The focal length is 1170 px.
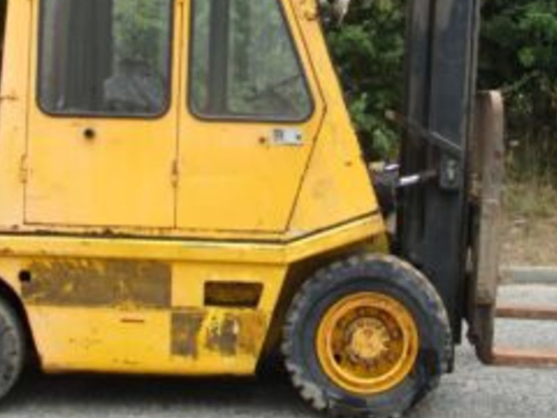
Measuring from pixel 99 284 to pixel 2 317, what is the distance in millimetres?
490

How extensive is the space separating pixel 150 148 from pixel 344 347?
129cm

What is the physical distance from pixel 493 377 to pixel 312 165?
70.5 inches

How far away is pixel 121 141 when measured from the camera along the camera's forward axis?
5395mm

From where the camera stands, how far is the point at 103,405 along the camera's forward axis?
19.0 feet

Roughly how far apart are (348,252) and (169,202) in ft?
2.91

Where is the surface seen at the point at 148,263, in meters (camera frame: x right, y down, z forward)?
(-0.59, 0.25, 5.41)

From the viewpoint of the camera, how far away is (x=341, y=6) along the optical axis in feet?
18.1

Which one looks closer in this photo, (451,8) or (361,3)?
(451,8)

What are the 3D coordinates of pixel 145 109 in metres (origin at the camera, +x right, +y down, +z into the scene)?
(-0.61, -0.46, 5.38)

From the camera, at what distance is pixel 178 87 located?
537cm

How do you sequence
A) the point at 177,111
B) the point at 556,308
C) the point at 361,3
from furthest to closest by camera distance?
1. the point at 361,3
2. the point at 556,308
3. the point at 177,111

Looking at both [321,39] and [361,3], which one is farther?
[361,3]

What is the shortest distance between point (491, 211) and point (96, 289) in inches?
73.3

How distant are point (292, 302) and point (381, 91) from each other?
5077 millimetres

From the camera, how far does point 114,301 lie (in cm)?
544

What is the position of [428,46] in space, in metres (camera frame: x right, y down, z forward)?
(0.72, -0.78, 5.56)

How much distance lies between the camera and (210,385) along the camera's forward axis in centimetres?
615

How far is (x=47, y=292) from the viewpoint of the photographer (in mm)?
5473

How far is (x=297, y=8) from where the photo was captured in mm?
5382

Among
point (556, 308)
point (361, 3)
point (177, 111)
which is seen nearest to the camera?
point (177, 111)

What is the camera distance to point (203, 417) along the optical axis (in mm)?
5613
